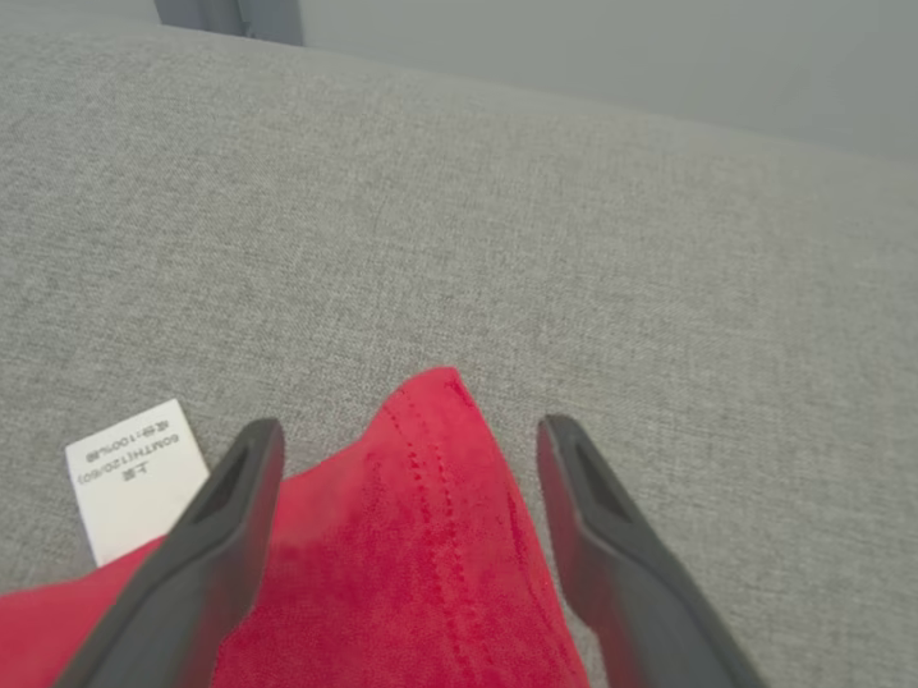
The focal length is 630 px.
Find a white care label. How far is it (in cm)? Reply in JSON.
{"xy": [138, 471], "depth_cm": 13.4}
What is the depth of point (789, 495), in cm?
13.3
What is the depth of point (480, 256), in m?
0.167
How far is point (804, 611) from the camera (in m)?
0.121
